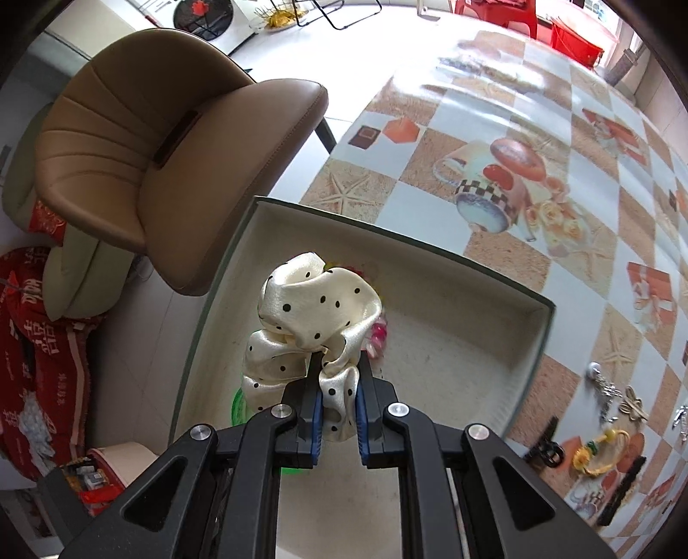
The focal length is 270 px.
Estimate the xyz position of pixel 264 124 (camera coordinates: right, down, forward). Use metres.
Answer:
(-0.134, -0.310, 0.401)

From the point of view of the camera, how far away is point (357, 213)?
0.19 m

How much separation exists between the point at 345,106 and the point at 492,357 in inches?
43.68

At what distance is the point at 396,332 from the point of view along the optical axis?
0.542 feet

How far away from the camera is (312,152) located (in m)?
0.87

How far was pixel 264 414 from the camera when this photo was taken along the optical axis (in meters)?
0.08

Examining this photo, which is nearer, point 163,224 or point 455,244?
point 455,244

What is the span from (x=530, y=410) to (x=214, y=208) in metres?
0.48

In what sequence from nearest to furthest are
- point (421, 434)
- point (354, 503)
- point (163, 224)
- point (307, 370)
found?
point (421, 434)
point (307, 370)
point (354, 503)
point (163, 224)

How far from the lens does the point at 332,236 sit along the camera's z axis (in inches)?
7.02

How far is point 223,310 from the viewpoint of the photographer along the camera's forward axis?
7.37 inches

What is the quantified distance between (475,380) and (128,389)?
1.53m

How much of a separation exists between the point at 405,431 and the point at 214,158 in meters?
0.52

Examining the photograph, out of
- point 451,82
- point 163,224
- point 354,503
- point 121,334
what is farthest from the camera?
point 121,334

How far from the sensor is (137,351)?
1006 millimetres

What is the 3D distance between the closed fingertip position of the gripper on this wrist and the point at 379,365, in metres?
0.04

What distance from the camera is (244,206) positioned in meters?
0.40

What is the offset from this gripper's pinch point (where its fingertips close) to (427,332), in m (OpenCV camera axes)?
(0.056, -0.012, 0.031)

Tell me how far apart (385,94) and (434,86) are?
2.04 inches

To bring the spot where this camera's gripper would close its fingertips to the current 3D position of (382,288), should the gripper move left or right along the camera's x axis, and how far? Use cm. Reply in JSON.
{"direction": "right", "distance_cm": 2.8}

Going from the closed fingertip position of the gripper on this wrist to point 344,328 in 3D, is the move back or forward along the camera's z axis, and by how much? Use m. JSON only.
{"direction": "back", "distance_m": 0.025}

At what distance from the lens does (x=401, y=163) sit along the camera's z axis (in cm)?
18.6

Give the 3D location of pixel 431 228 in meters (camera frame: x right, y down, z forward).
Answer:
(0.067, -0.046, 0.174)

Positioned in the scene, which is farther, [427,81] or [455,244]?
[427,81]

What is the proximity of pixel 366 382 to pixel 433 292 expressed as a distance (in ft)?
0.30

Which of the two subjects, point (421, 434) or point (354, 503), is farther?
point (354, 503)

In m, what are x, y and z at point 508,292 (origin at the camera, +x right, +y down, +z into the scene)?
(0.100, -0.001, 0.131)
